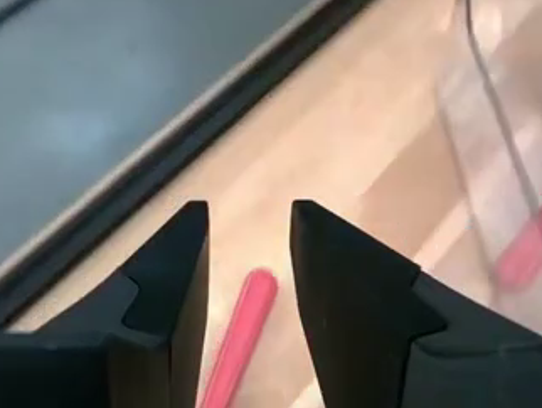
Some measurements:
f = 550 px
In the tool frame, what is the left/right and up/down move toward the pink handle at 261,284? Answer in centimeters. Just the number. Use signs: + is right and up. (2.7, -14.1)
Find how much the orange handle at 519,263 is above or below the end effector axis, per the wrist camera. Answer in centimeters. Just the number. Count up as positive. -12.5
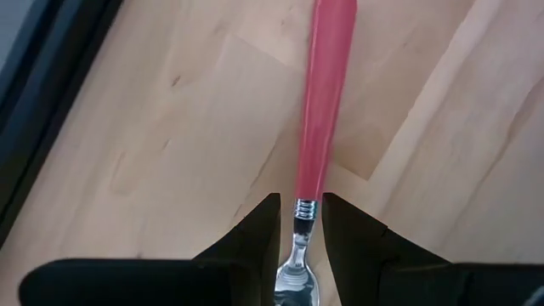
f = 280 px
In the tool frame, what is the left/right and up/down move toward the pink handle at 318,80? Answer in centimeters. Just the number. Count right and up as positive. (0.9, 4.5)
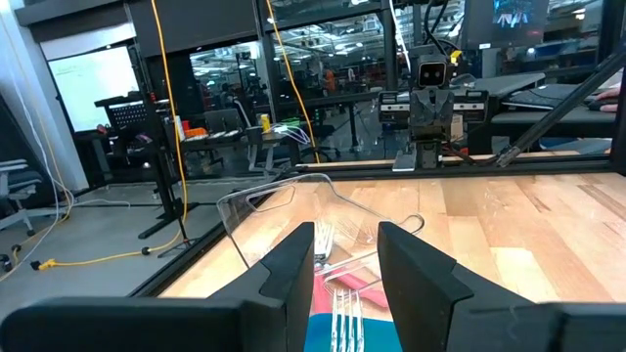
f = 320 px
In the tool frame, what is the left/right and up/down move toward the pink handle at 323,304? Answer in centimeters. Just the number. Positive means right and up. (-0.3, -19.9)
